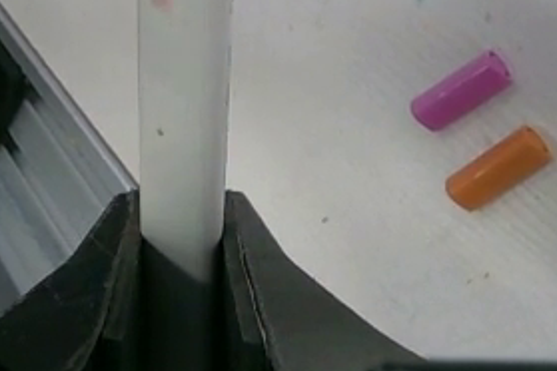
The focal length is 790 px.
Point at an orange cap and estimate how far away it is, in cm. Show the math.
Position in the image: (518, 154)
Opposite edges: (454, 199), (542, 140)
Size in pixels = √((542 - 454)² + (199 - 140)²) = 106 px
Real size ≈ 3.1 cm
Depth = focal length × real size / size in pixels = 790 × 3.1 / 106 = 23.1 cm
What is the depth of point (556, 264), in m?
0.23
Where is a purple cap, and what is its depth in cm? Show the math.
Position in the image: (478, 82)
Opposite edges: (418, 120), (505, 63)
Size in pixels = √((505 - 418)² + (120 - 63)²) = 104 px
Real size ≈ 3.1 cm
Depth = focal length × real size / size in pixels = 790 × 3.1 / 104 = 23.5 cm
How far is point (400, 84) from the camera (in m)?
0.27
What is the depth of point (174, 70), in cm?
10.4
